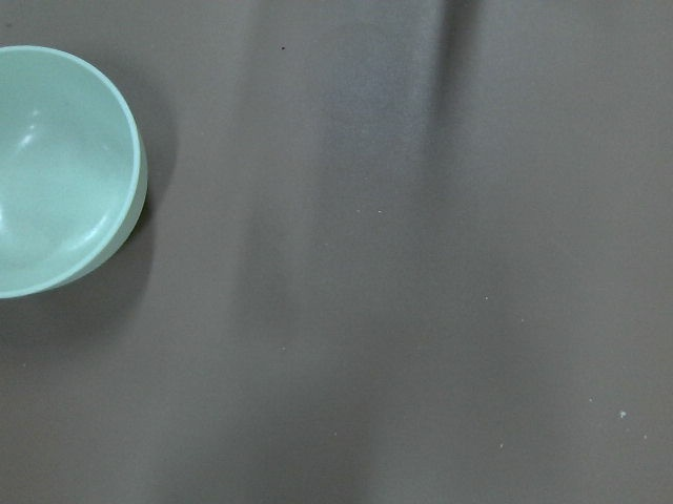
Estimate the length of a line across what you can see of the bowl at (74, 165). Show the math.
Actual size ≈ 12.1 cm
Edge pixels: (73, 56), (73, 279)
Apparent size = 279 − 56 = 223 px
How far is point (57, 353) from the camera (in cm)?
28.9
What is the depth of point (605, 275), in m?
0.292
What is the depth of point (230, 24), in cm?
32.0
